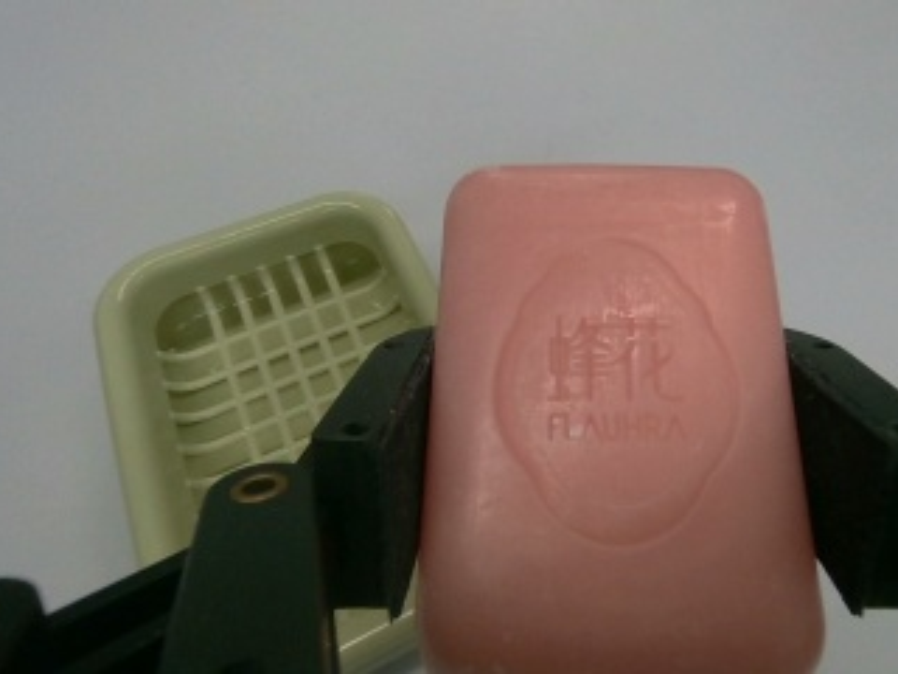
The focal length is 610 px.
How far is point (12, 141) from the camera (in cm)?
22.6
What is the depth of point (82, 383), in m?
0.182
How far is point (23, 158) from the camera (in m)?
0.222
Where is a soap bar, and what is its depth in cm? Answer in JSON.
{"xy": [615, 543], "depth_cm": 7.0}
